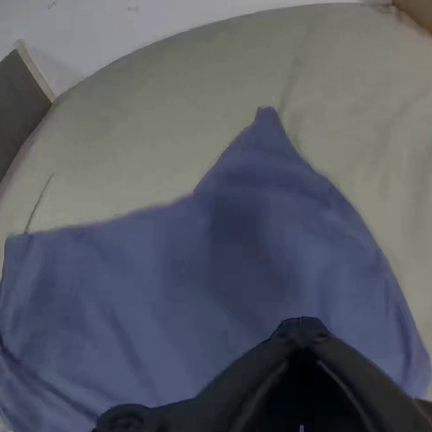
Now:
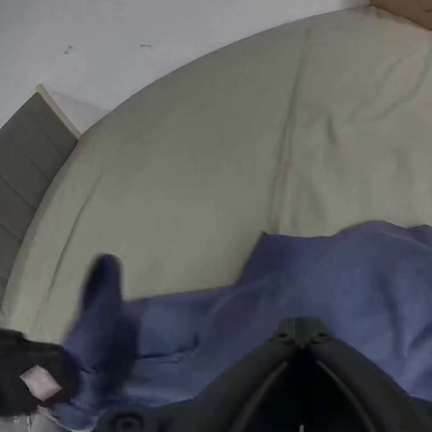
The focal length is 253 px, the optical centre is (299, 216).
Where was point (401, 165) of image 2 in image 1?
[390, 275]
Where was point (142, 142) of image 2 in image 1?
[102, 137]
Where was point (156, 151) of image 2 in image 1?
[112, 158]
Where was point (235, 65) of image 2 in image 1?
[223, 52]
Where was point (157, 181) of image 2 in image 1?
[106, 207]
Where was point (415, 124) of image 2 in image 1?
[421, 210]
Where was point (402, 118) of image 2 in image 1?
[407, 196]
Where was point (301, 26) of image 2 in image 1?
[309, 13]
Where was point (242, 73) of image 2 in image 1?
[227, 66]
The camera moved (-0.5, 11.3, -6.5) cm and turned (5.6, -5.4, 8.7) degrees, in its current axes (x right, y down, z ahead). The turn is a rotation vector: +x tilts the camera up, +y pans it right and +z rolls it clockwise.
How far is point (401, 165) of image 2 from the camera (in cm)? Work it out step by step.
In image 1: (390, 275)
Lens distortion: too large to triangulate
Depth: about 25.8 cm
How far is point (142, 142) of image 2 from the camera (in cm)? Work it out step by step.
In image 1: (102, 137)
Lens distortion: too large to triangulate
Depth: about 50.0 cm
